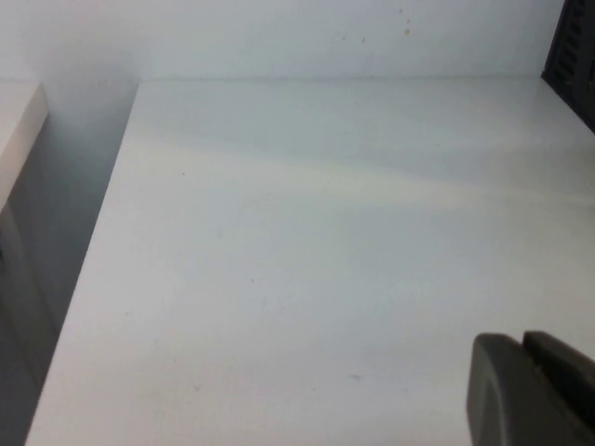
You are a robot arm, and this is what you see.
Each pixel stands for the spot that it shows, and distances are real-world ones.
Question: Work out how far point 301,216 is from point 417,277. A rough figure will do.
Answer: 0.10m

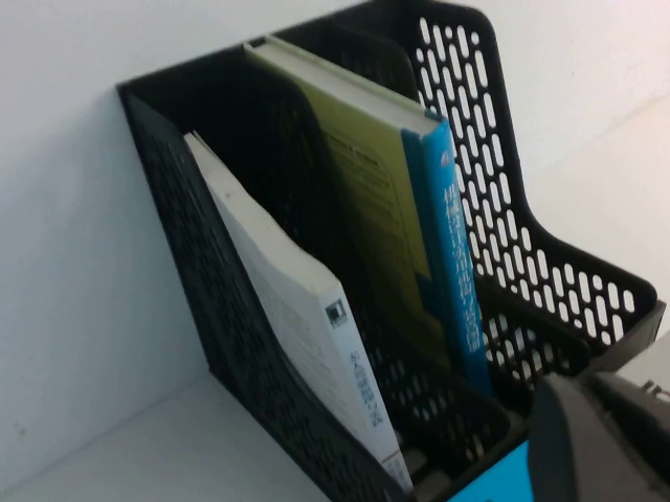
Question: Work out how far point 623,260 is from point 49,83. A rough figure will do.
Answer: 0.56m

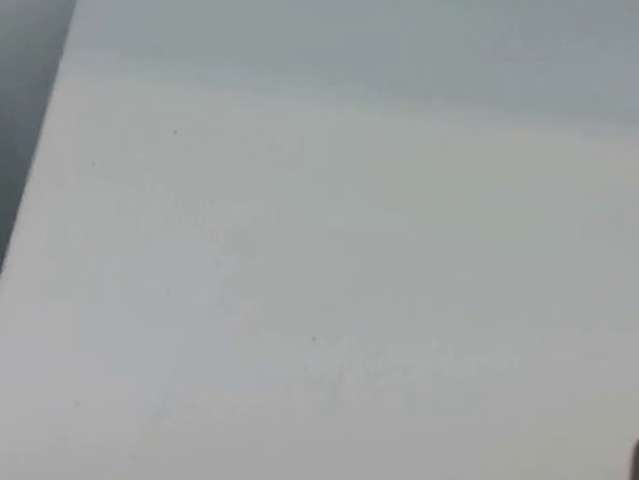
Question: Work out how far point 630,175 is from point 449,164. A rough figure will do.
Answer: 0.07m

